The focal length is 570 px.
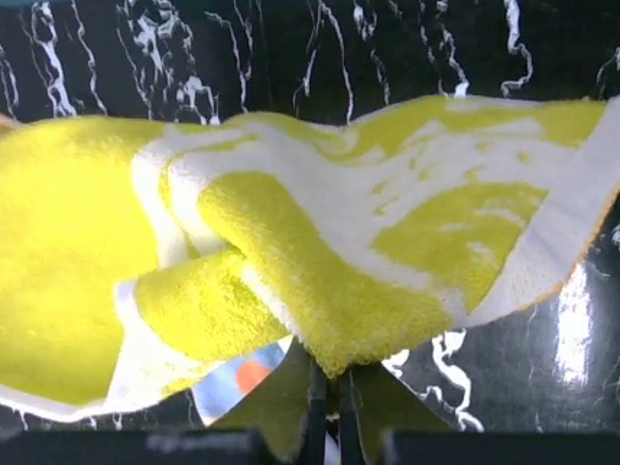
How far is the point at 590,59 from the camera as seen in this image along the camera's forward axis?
1.012ft

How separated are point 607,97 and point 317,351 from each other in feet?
0.910

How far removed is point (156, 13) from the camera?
41.7 centimetres

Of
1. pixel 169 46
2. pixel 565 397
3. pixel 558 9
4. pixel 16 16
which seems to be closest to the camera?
pixel 558 9

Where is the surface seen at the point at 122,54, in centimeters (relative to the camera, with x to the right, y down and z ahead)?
(-14.2, -13.5, 43.9)

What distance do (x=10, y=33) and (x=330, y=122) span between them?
0.956 feet

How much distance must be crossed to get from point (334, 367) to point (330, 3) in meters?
0.309

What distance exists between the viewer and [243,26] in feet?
1.285

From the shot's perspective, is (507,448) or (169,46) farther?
(169,46)

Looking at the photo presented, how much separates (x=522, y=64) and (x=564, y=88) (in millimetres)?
28

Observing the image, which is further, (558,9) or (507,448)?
(558,9)

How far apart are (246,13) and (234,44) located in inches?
0.86

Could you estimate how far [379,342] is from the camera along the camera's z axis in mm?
114

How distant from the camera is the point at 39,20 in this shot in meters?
0.464

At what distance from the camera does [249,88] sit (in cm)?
40.2

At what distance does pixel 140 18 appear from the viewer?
42.4cm

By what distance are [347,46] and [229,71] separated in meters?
0.090

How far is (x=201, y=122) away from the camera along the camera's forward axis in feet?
1.394

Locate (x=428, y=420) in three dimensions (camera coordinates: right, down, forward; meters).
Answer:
(0.017, 0.027, 0.080)

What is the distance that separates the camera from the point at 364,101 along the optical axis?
0.369 m

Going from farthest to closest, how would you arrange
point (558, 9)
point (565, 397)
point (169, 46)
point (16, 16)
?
point (16, 16) > point (169, 46) > point (565, 397) > point (558, 9)

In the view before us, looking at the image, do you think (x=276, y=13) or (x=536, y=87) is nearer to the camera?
(x=536, y=87)

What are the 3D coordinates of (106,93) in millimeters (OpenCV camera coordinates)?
(-159, -109, 455)
